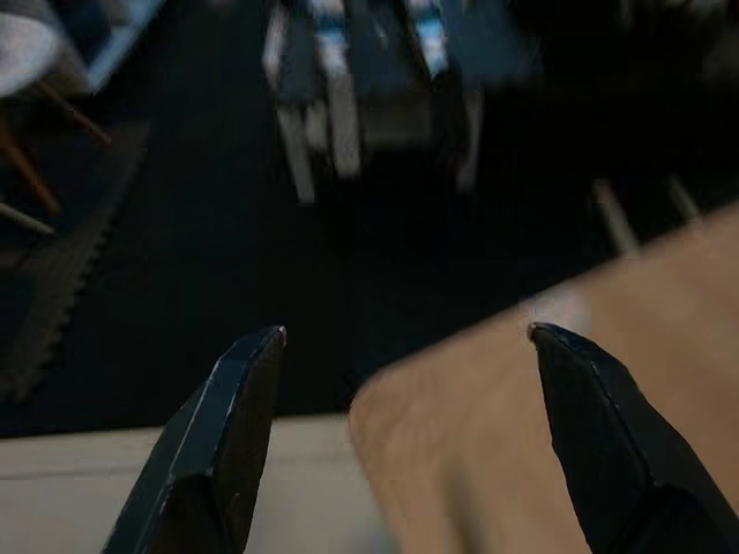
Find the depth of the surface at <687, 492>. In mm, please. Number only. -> 62
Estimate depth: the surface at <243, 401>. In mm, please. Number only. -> 78
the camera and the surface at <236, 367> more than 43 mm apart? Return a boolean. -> true
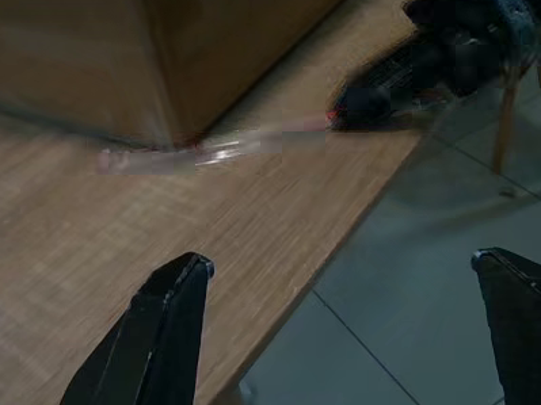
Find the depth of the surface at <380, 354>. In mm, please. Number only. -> 893
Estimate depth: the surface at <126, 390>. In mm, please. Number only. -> 72
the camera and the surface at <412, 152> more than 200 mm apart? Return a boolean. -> true
